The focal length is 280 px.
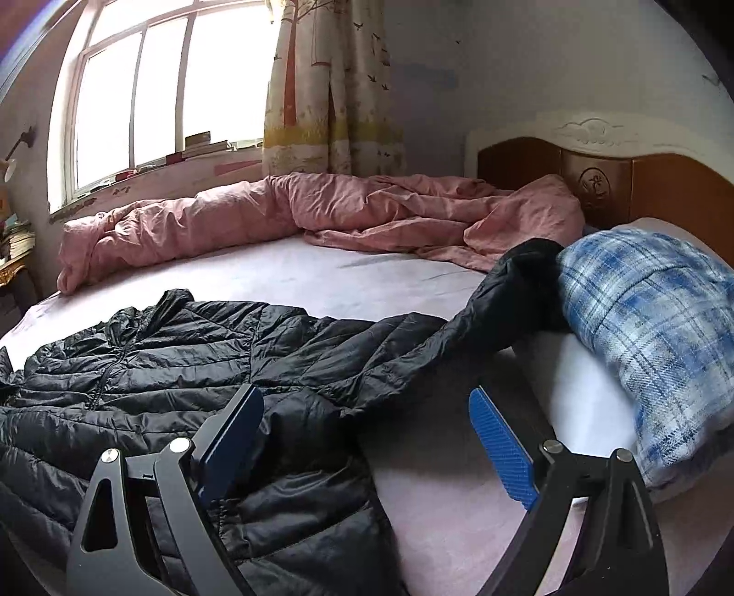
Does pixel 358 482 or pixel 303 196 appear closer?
pixel 358 482

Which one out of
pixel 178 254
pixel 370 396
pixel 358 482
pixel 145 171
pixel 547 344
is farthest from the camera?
pixel 145 171

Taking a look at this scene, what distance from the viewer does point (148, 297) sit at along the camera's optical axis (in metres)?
0.475

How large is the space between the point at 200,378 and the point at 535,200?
0.700m

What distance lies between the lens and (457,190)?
67.3cm

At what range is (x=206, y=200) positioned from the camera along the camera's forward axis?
0.740 metres

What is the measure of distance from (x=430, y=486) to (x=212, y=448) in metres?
0.148

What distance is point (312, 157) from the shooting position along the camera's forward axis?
0.932 metres

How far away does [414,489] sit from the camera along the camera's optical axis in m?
0.158

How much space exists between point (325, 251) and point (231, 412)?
62.7 centimetres

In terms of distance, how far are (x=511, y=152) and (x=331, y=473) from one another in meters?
1.291

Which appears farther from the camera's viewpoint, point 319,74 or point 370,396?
point 319,74

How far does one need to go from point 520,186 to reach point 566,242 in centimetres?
66.6

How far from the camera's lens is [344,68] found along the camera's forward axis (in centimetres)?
78.8

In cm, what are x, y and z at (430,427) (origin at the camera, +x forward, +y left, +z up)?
(20.8, -5.1, -9.4)

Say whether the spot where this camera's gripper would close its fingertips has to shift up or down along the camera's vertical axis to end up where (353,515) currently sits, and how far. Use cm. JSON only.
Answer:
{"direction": "down", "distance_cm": 6.4}

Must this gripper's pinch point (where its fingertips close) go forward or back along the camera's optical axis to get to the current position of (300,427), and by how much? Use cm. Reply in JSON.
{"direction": "forward", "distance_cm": 2.3}

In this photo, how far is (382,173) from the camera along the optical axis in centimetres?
106.2

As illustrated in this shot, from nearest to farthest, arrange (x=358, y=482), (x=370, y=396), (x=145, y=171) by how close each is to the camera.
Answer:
(x=358, y=482), (x=370, y=396), (x=145, y=171)

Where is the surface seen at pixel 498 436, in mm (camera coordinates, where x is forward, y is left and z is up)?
(81, -45, -42)

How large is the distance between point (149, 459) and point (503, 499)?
7.64 inches

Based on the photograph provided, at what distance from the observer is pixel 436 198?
0.657 meters

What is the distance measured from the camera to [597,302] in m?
0.143

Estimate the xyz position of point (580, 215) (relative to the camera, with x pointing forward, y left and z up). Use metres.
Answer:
(0.499, -0.510, 0.226)

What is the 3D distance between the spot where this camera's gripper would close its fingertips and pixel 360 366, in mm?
120

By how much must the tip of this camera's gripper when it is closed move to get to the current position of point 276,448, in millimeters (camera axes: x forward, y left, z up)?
(14, 52, -43)
